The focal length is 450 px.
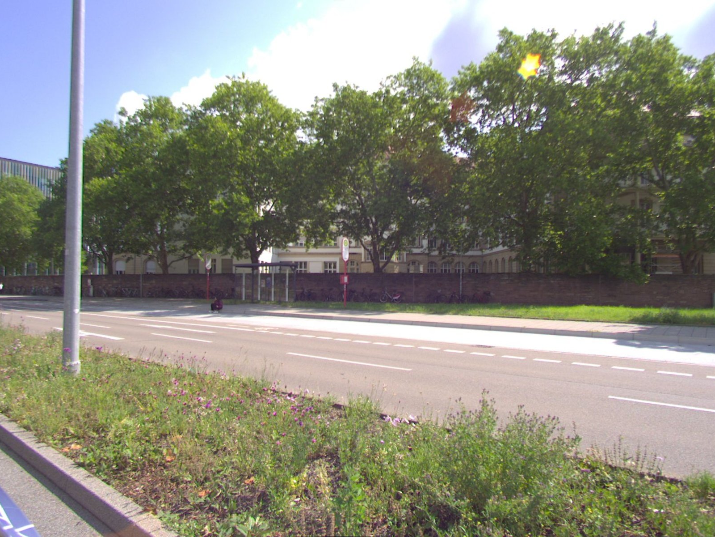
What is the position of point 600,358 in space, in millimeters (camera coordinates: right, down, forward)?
(5231, 1872, 9797)

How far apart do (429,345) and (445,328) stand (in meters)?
4.37

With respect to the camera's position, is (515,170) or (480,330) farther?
(515,170)

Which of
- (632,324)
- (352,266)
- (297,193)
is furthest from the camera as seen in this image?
(352,266)

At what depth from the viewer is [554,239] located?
36.1 metres

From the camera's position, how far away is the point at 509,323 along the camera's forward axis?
51.7 feet

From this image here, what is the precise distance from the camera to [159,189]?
32.8 metres

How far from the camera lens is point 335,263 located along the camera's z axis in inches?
2656

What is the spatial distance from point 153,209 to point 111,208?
12.8 ft

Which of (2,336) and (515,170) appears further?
(515,170)

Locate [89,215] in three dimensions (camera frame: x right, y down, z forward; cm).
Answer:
(-2291, -439, 3732)

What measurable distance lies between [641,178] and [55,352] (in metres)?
47.8

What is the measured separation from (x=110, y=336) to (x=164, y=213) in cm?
2796

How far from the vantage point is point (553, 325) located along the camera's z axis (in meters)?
14.8

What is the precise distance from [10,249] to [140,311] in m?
41.9

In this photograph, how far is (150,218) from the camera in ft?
108

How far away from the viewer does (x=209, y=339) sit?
12.0m

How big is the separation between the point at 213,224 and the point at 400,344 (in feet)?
78.9

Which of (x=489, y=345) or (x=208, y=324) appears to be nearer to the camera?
(x=489, y=345)

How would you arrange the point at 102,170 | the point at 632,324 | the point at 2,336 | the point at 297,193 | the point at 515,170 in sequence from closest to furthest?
the point at 2,336, the point at 632,324, the point at 515,170, the point at 297,193, the point at 102,170

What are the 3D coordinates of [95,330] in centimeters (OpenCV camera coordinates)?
(-869, 198, 1452)

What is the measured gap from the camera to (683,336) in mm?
11869

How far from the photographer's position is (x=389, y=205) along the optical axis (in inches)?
1104
